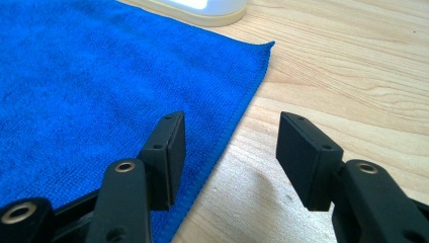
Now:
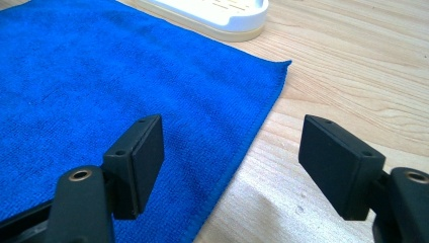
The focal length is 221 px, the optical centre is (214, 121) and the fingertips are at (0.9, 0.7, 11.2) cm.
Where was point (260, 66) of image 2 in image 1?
[242, 50]
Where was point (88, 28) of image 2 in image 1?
[56, 20]
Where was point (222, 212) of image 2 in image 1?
[203, 206]
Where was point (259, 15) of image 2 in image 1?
out of view
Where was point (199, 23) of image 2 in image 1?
[176, 9]
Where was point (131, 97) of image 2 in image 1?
[101, 90]
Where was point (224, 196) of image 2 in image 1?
[205, 190]
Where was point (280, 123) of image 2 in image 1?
[265, 107]
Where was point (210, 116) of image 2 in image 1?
[189, 105]
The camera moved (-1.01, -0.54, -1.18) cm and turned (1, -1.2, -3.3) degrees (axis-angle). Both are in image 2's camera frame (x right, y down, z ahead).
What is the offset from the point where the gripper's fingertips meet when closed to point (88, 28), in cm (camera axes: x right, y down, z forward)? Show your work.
Same point in image 1: (56, 20)
Lens distortion: small
Without the rotation = (56, 20) rotated by (-1, 1.2, 3.3) degrees = (70, 17)
Parallax in x = 70 − 88 = -18 px
Pixels from centre = 70 − 214 = -144 px
Depth = (focal length × move right − pixels from centre × move ahead) / parallax = (221 × (-1.01) − (-144) × (-1.18)) / (-18) = (-223.21 − 169.92) / (-18) = -393.13 / (-18) = 21.8 cm
Right of the camera = (x − centre x) × depth / focal length = (88 − 214) × 21.8 / 221 = -12.4 cm
Down from the camera = (y − centre y) × depth / focal length = (28 − 121) × 21.8 / 221 = -9.2 cm
From the fingertips = (right, down, depth) − fingertips = (-12.4, -9.2, 21.8) − (0.9, 0.7, 11.2) = (-13.3, -9.9, 10.6) cm
Would the fingertips close on that exact spot? no
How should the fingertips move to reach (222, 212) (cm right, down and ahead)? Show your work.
Same point in image 1: (203, 206)
Lens distortion: small
Without the rotation = (203, 206) rotated by (-1, 1.2, 3.3) degrees = (203, 210)
Parallax in x = 203 − 222 = -19 px
Pixels from centre = 203 − 214 = -11 px
Depth = (focal length × move right − pixels from centre × move ahead) / parallax = (221 × (-1.01) − (-11) × (-1.18)) / (-19) = (-223.21 − 12.98) / (-19) = -236.19 / (-19) = 12.4 cm
Right of the camera = (x − centre x) × depth / focal length = (222 − 214) × 12.4 / 221 = 0.4 cm
Down from the camera = (y − centre y) × depth / focal length = (212 − 121) × 12.4 / 221 = 5.1 cm
From the fingertips = (right, down, depth) − fingertips = (0.4, 5.1, 12.4) − (0.9, 0.7, 11.2) = (-0.5, 4.4, 1.2) cm
Would the fingertips close on that exact spot? no
